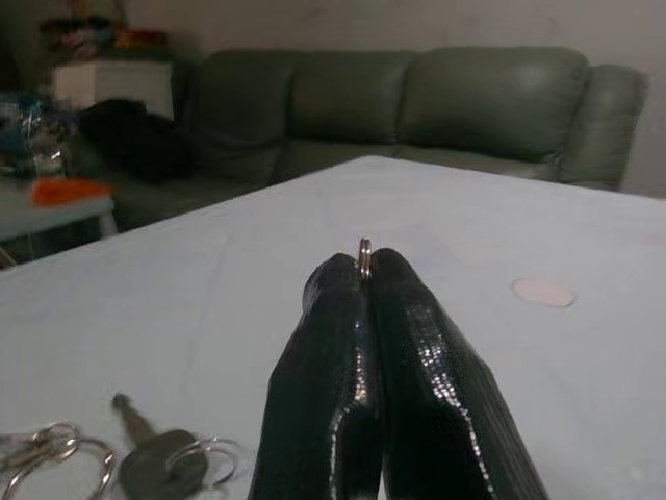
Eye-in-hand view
Q1. How far back from the lens is the surface at (65, 367)? Report lengths in mm. Answer in JSON.
A1. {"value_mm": 245}

Q2. What's the depth to the surface at (538, 255)? Report lengths in mm. Answer in JSON.
A2. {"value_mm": 411}

Q3. Estimate the camera's range to the surface at (174, 342). Report lengths in mm. Answer in JSON.
A3. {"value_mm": 270}

Q4. does the camera sit more than 1000 mm from the surface at (331, 208)
Answer in JSON.
A4. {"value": false}

